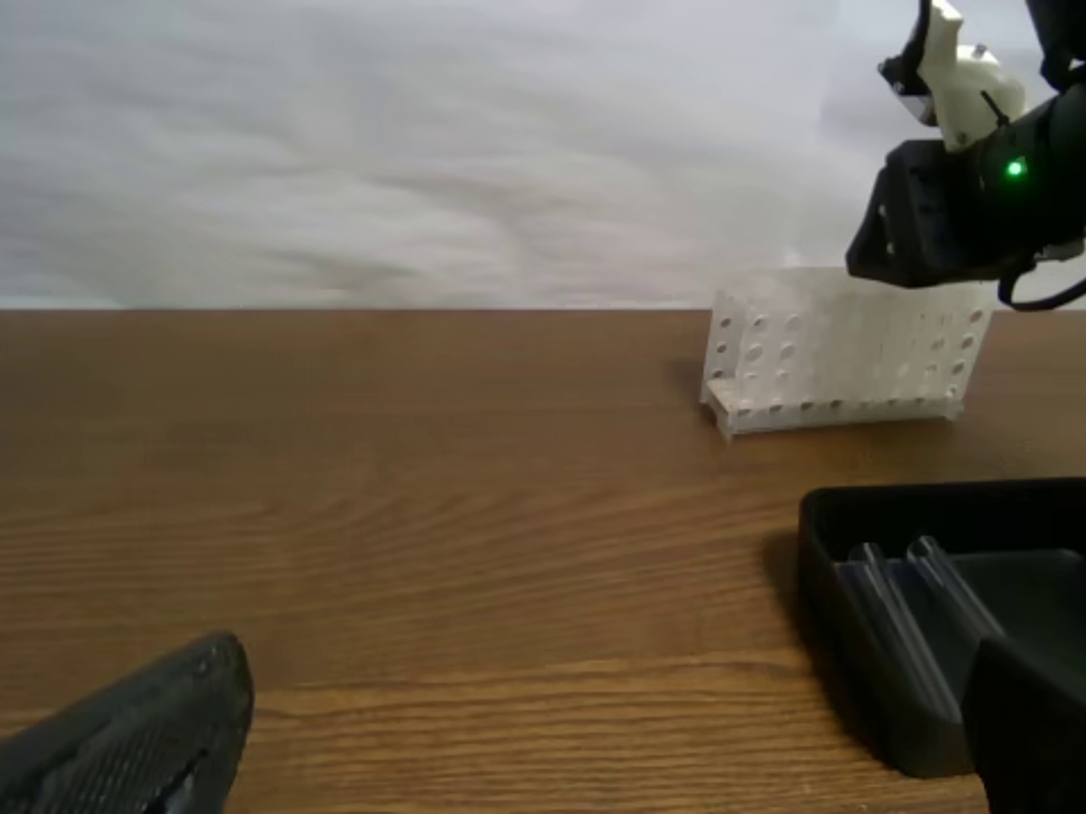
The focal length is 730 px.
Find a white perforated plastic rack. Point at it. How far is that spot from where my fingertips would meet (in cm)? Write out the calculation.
Where the fingertips would meet: pixel (605, 679), depth ~ 9.7 cm
White perforated plastic rack: pixel (840, 349), depth ~ 46.9 cm
Ahead = object depth - fingertip depth = 46.9 - 9.7 = 37.2 cm
Right of the fingertips ~ 15.1 cm
Down from the fingertips ~ -7.4 cm
Straight-line distance = sqrt(ahead**2 + right**2 + down**2) = sqrt(37.2**2 + 15.1**2 + (-7.4)**2) = 40.8 cm
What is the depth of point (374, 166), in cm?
56.3
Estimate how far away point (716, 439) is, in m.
0.474
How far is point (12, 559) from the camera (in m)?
0.343
